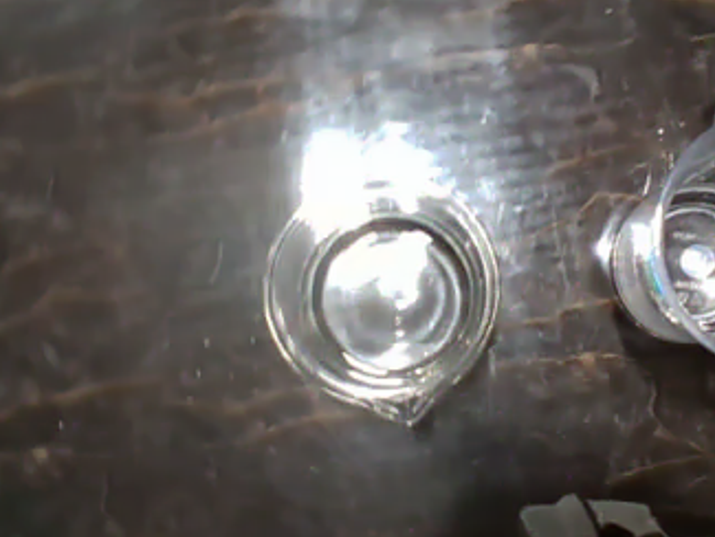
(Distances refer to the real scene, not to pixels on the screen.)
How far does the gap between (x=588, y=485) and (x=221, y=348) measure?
181 millimetres

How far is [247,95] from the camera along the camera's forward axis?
18.61 inches

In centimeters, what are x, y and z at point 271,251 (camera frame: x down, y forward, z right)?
(-0.8, 46.7, -4.0)

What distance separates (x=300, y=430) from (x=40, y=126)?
0.187m

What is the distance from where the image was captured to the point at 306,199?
46.8 cm

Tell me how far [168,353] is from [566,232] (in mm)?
194

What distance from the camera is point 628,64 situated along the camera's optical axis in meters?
0.461

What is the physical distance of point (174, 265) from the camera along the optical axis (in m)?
0.470

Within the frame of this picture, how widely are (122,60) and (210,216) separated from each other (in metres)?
0.084

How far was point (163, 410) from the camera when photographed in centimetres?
46.7

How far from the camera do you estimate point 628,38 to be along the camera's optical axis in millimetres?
461

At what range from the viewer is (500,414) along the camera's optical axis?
45.5cm

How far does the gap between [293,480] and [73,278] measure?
0.139m

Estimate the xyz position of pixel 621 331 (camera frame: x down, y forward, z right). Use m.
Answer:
(0.029, 0.454, 0.122)

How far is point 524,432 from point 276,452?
0.379 feet

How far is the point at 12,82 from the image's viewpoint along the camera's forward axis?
0.481m

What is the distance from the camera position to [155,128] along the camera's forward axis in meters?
0.475

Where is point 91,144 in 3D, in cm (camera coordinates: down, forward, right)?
(-5.8, 47.7, -12.4)
